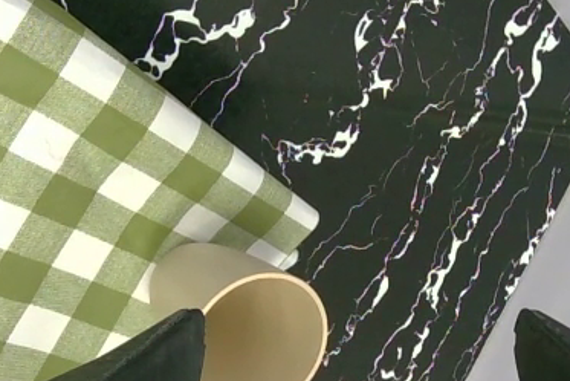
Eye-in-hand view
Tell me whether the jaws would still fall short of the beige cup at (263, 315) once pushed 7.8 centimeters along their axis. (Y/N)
Y
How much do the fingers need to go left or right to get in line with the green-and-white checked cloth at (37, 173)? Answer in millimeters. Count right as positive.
-167
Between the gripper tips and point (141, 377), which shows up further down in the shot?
point (141, 377)
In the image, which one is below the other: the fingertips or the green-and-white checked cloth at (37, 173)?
the fingertips
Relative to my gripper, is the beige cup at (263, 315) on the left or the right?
left
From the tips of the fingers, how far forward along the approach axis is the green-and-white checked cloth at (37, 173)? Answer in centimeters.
14.6
